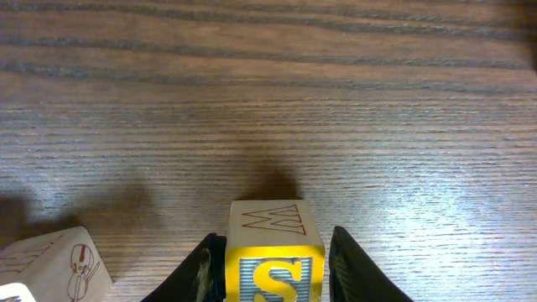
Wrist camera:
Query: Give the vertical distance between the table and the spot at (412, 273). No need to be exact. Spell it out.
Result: Zero centimetres
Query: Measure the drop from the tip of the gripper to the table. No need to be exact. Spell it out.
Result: Two centimetres
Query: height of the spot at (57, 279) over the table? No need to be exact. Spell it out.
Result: Two centimetres
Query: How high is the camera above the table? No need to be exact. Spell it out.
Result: Ten centimetres
